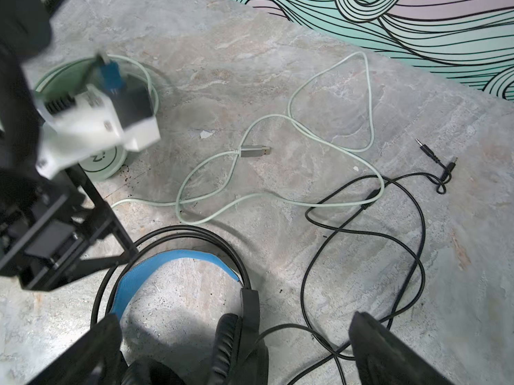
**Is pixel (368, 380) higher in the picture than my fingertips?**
No.

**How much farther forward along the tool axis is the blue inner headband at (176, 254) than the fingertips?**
~7.2 inches.

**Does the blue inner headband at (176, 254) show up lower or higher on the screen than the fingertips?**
Higher.

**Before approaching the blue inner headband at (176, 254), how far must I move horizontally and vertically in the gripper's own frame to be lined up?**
3.0 inches left / 4.8 inches down.

